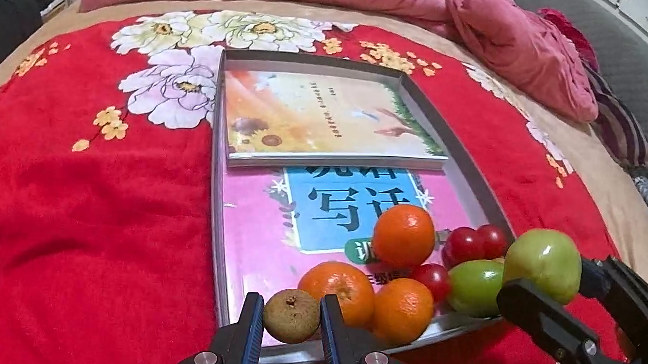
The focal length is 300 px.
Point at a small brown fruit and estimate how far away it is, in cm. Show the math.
Location: (291, 312)
Edge pixels: (291, 289), (291, 343)
Size in pixels = 343 - 289 = 54 px
True size ≈ 2.1 cm
Distance from the camera = focal length * true size / size in pixels = 300 * 2.1 / 54 = 11.7 cm
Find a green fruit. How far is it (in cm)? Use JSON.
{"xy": [477, 281], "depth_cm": 15.7}
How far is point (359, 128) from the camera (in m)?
0.263
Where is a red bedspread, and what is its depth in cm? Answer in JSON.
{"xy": [62, 253], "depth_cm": 16.5}
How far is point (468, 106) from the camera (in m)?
0.346
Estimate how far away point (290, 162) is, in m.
0.226
